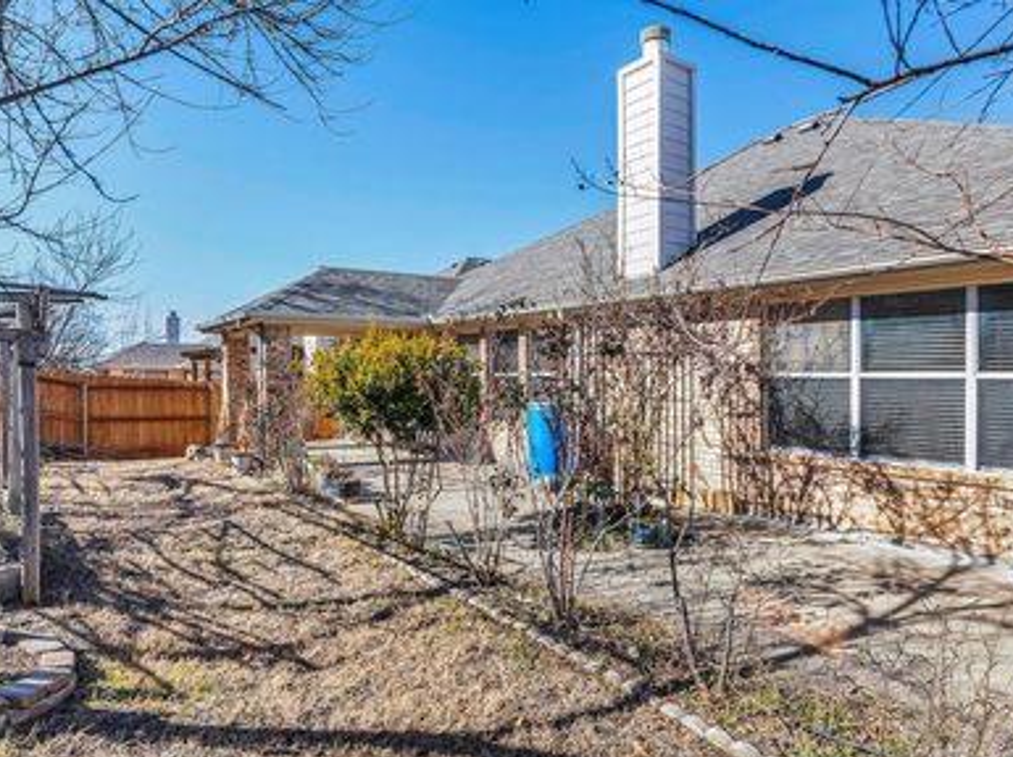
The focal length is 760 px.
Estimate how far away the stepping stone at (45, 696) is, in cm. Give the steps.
Opposite edges: (4, 717), (78, 677)
Real size ≈ 45.8 cm
Size in the image = √((78 - 4)² + (717 - 677)²) = 84 px
Distance = focal length · real size / size in the image = 760 · 45.8 / 84 = 414.4 cm
